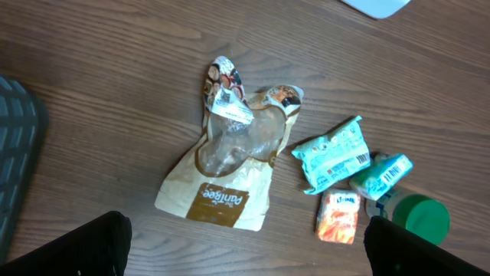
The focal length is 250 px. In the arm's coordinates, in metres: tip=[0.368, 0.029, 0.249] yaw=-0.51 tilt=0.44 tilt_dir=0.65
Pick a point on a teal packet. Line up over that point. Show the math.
Teal packet: at (332, 154)
Spot straight below the gripper: (212, 156)
Error right in the picture ≈ 0.168 m
Error up in the picture ≈ -0.001 m
Picture right, in the arm's axes = (cos(yaw), sin(yaw)) = (cos(-0.51), sin(-0.51)) = (0.873, -0.488)
Picture up, in the arm's axes = (-sin(yaw), cos(yaw)) = (0.488, 0.873)
Move = error right × picture right + error up × picture up = 0.168 × (0.873, -0.488) + (-0.001) × (0.488, 0.873) = (0.146, -0.083) m
Goal = tip + move = (0.368, 0.029) + (0.146, -0.083) = (0.514, -0.054) m
Length of the move = √(0.146² + (-0.083)²) = 0.168 m
Lined up before the move (within 0.02 m)? 0.168 ≥ 0.02, so no
